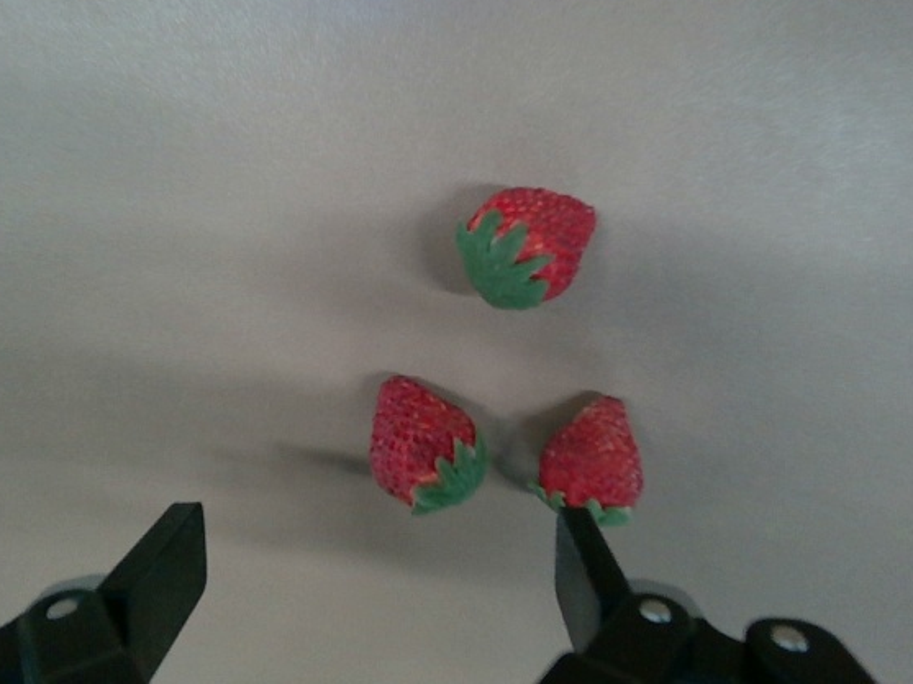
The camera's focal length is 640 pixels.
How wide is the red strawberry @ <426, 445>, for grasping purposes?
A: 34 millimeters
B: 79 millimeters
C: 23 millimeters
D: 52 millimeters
A
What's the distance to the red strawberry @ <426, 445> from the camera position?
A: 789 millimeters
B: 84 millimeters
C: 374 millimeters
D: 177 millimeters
D
